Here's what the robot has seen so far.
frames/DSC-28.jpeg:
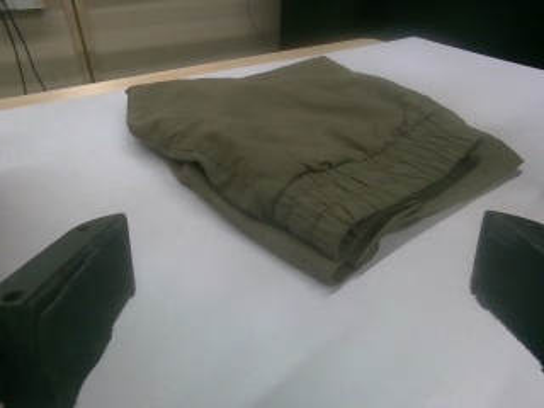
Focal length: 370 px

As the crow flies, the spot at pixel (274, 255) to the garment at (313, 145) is 89 millimeters.
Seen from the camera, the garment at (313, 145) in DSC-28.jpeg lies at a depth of 260 millimeters.
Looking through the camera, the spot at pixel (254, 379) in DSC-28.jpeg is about 157 millimeters away.
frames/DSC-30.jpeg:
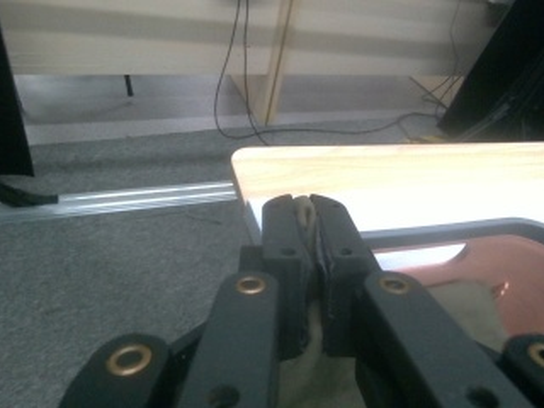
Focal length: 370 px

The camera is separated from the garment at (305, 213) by 111 millimeters.
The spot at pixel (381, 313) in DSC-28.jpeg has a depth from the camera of 187 millimeters.
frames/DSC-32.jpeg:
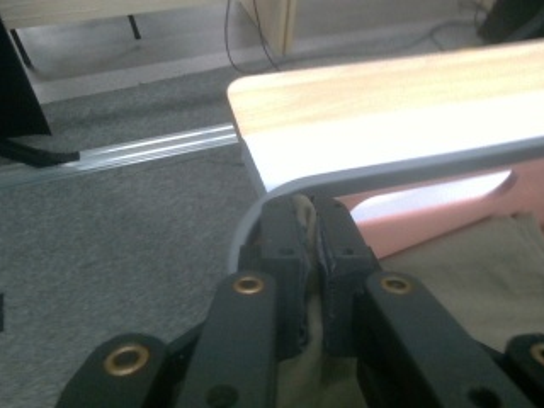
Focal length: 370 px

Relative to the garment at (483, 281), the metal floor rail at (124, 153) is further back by 925 millimeters.
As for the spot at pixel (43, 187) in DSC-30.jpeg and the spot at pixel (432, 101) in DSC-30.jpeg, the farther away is the spot at pixel (432, 101) in DSC-30.jpeg.
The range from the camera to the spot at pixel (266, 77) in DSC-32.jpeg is 346 millimeters.
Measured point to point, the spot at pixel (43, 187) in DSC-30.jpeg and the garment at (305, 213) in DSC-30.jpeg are 1233 millimeters apart.
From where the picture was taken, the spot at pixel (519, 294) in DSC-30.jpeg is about 237 millimeters away.
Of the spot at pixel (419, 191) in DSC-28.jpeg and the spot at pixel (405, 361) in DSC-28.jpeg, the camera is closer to the spot at pixel (405, 361) in DSC-28.jpeg.
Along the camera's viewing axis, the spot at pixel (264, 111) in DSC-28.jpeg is 328 millimeters out.
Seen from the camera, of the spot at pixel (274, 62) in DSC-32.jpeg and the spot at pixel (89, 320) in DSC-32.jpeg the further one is the spot at pixel (274, 62) in DSC-32.jpeg.
